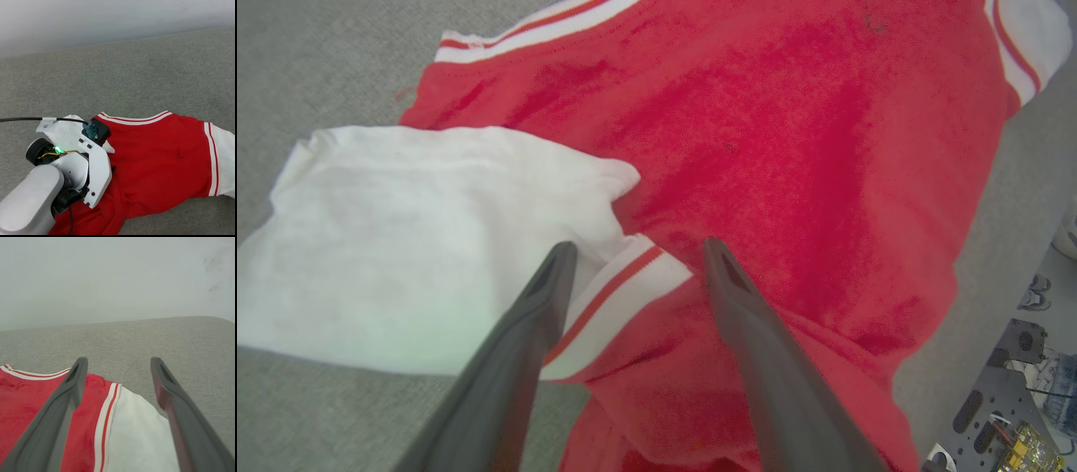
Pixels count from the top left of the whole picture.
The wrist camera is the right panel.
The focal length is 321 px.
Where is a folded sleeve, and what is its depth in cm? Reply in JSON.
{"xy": [400, 230], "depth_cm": 10.3}
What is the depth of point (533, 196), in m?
0.112
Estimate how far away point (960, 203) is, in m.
0.133
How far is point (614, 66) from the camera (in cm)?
13.4
